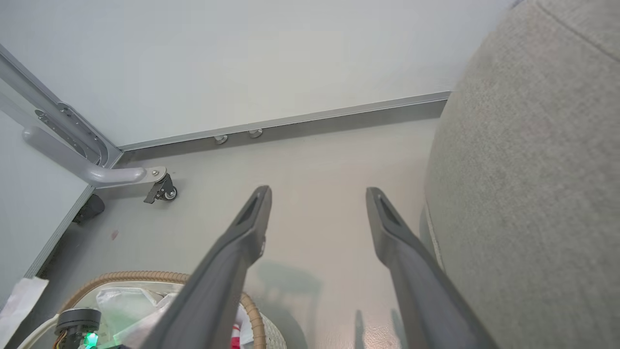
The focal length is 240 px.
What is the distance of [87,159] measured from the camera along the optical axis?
1.983 feet

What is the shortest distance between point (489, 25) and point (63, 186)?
90.0 cm

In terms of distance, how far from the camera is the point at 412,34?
39.5 centimetres

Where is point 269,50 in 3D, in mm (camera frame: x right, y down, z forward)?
(-73, -225, 430)

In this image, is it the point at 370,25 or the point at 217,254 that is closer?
the point at 217,254

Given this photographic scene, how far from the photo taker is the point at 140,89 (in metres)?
0.51

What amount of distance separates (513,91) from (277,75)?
407mm

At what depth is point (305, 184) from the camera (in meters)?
0.51

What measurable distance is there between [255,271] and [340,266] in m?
0.15

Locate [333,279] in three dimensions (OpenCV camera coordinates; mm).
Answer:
(38, 167, 376)

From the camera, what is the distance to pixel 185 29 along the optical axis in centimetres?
40.8

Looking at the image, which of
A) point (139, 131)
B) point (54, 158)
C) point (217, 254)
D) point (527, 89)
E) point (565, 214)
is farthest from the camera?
point (139, 131)

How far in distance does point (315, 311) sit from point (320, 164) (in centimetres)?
29.0

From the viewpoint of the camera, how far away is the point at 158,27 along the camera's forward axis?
407mm

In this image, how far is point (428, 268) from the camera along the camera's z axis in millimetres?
68

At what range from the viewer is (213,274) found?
6.7 centimetres

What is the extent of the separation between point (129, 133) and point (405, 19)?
689 mm

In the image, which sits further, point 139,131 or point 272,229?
point 139,131

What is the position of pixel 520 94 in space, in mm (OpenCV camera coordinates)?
(117, -44, 127)

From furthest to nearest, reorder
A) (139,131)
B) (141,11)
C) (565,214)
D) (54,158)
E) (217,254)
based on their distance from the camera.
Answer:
(139,131), (54,158), (141,11), (565,214), (217,254)

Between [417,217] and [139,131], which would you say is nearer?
[417,217]

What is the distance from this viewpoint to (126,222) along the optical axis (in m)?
0.58

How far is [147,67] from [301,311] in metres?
0.54
